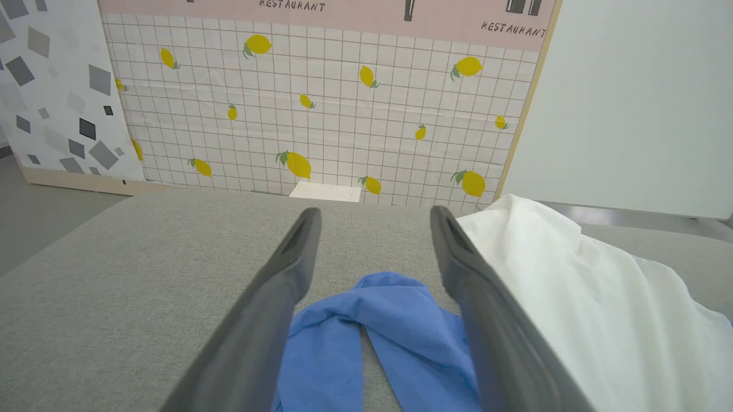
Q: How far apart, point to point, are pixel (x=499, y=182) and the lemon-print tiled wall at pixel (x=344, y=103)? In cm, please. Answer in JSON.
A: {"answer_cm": 56.0}
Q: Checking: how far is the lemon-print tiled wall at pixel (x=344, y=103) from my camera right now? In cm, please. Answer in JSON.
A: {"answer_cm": 83.5}
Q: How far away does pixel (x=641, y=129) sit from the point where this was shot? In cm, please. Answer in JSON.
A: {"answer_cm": 97.3}
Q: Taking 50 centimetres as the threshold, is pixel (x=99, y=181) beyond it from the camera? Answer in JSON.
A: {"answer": true}
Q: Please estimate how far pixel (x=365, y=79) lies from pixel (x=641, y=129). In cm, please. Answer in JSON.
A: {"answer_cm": 102.6}
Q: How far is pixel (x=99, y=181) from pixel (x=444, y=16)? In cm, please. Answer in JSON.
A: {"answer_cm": 129.1}
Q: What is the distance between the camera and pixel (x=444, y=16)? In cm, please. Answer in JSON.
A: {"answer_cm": 71.8}
